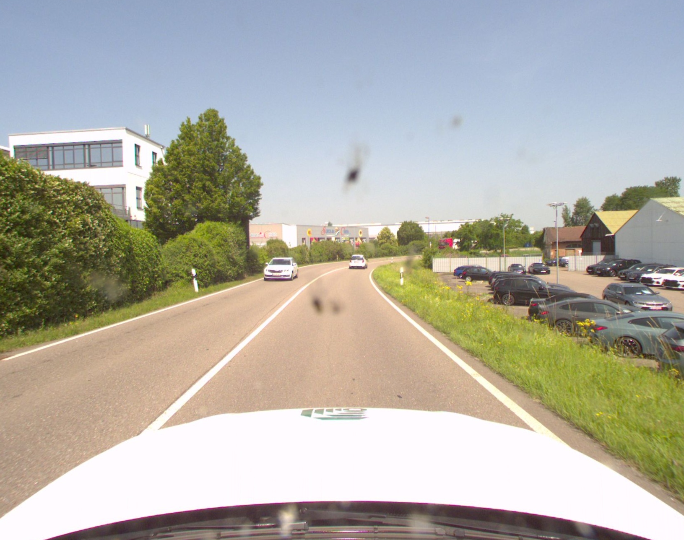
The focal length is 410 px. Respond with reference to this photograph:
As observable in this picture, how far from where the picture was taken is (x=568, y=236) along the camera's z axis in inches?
3066

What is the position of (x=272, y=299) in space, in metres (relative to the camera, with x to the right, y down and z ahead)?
(-2.55, 1.05, 14.63)

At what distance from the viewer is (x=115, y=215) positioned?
1221 centimetres

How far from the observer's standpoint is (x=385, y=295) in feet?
52.3

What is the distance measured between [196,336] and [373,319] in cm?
415

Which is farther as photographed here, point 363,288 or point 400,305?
point 363,288

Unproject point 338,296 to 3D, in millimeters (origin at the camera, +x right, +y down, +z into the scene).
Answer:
(-184, 998, 15772)

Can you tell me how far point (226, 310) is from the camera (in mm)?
11785

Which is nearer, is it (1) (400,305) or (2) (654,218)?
(1) (400,305)

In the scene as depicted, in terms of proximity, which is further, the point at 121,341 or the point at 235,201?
the point at 235,201

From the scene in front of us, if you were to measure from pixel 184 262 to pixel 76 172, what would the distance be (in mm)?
27556

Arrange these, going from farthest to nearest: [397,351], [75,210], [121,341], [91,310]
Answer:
[91,310] > [75,210] > [121,341] > [397,351]

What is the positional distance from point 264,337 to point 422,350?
2989 millimetres

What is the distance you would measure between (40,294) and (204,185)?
1758 cm

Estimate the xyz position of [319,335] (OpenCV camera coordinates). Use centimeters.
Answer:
(-48, 126, 808)

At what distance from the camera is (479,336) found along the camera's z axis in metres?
6.99

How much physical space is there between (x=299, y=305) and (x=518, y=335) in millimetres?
7417

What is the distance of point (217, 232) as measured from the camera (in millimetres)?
22455

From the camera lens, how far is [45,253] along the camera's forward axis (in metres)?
8.30

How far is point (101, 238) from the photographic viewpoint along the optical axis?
10310 millimetres

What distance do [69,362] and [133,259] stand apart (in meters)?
7.63

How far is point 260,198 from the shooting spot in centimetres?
2776

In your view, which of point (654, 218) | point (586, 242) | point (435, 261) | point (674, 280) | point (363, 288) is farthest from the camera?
point (586, 242)
